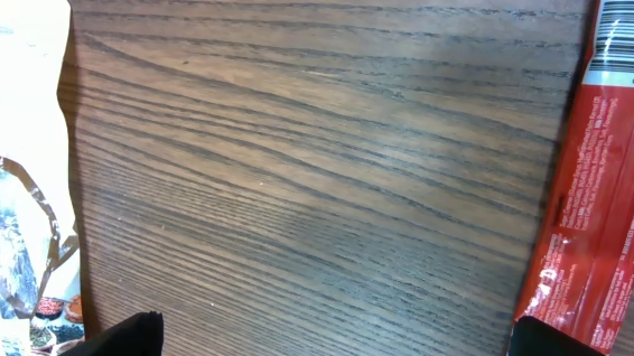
Q1. What is the lateral distance, with direction, from the gripper tips to the barcode seen at (631, 20)?
A1. right: 0.080 m

Q2. How far in the gripper's pointing direction does the barcode seen at (631, 20) lie beyond the fingertips?
A2. 0.040 m

